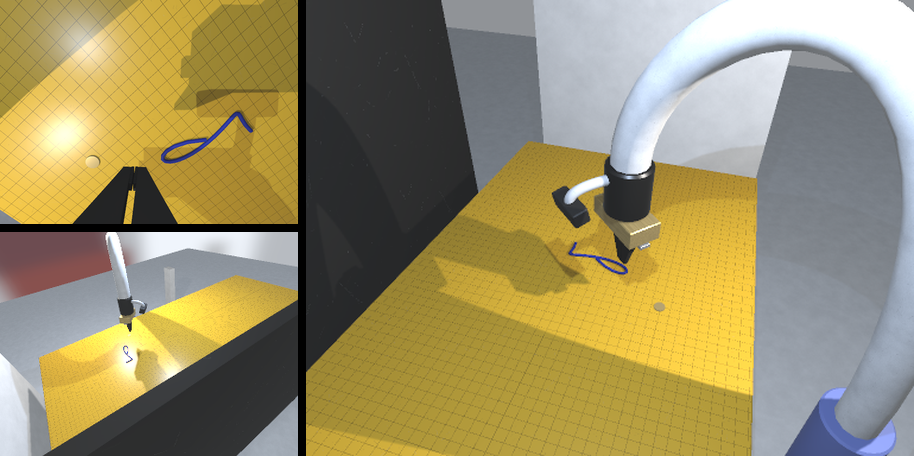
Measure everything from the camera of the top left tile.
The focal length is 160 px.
Operator: How far away does the coin at pixel (92,161) sit from the point where this was shot?
Robot: ~21 cm
Operator: How far off is point (174,212) from the coin at pixel (92,161)?
Robot: ~15 cm
Operator: How far is point (256,214) from me, looking through this camera?
Robot: ~25 cm
Operator: Compared with point (253,183), is point (98,7) closer to the camera?
Robot: yes
Operator: How far is point (284,214) from me, looking through this camera?
Robot: ~25 cm
